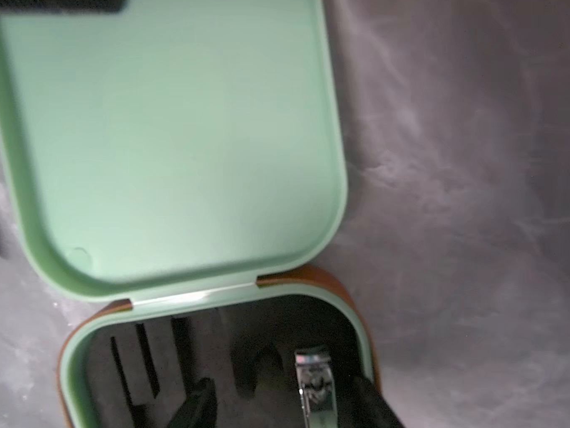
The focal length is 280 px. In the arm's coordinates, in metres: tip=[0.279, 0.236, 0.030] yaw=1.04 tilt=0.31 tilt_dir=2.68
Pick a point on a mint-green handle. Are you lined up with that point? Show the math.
Mint-green handle: pixel (318, 415)
Where the gripper would land: (271, 380)
Offset right in the picture ≈ 0.018 m
Offset up in the picture ≈ -0.013 m
Picture right, in the arm's axes = (cos(yaw), sin(yaw)) = (cos(1.04), sin(1.04)) = (0.506, 0.862)
Picture up, in the arm's axes = (-sin(yaw), cos(yaw)) = (-0.862, 0.506)
Move = offset right * picture right + offset up * picture up = 0.018 * (0.506, 0.862) + (-0.013) * (-0.862, 0.506) = (0.020, 0.009) m
Goal = tip + move = (0.279, 0.236) + (0.020, 0.009) = (0.299, 0.245) m
Length of the move = sqrt(0.020^2 + 0.009^2) = 0.022 m
Lined up (within 0.02 m)? 0.022 >= 0.02, so no
